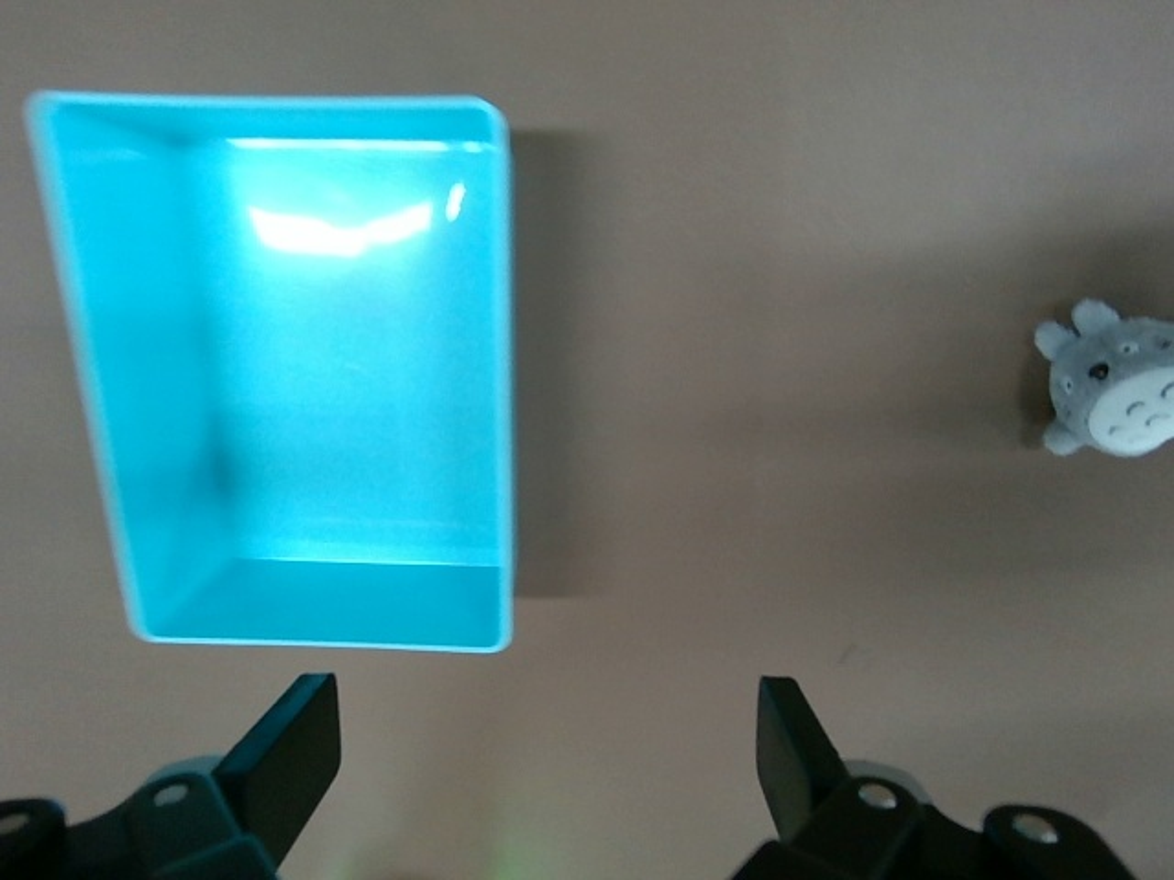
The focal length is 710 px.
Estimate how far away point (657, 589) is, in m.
0.548
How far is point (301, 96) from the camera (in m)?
0.448
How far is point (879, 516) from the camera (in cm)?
52.9
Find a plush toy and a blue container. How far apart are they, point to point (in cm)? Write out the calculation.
Plush toy: at (1110, 365), depth ≈ 43.9 cm
Blue container: at (283, 266), depth ≈ 47.9 cm
Difference in the image plane ≈ 53.7 cm
Depth difference = 47.9 - 43.9 = 4.0 cm
Total distance = sqrt(difference in the image plane^2 + depth difference^2) = sqrt(53.7^2 + 4.0^2) = 53.8 cm
